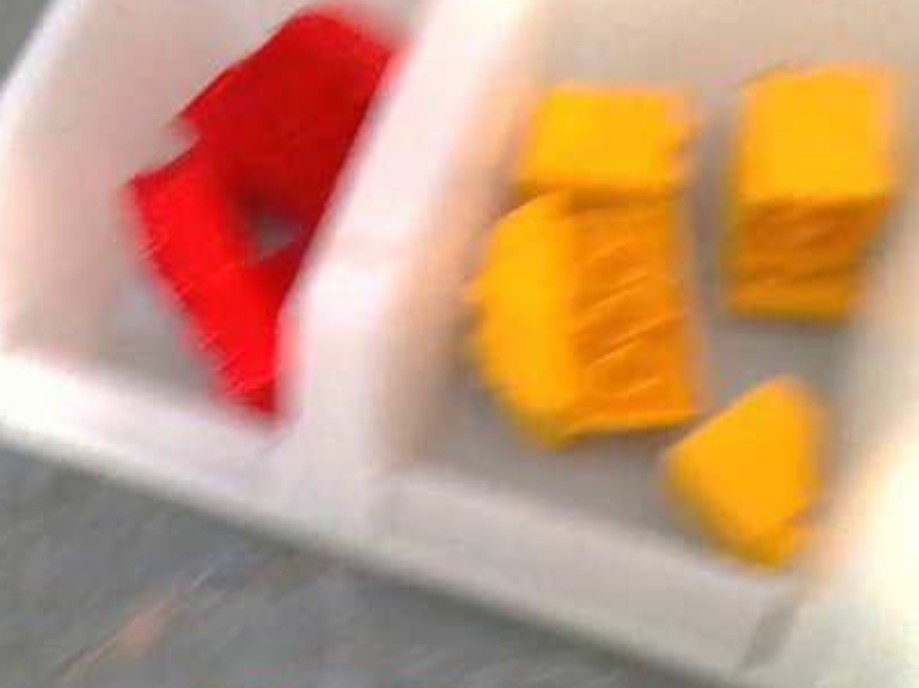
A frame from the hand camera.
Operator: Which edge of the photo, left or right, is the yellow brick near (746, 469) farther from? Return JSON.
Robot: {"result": "left"}
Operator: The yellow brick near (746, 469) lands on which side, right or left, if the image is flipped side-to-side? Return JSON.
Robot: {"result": "left"}
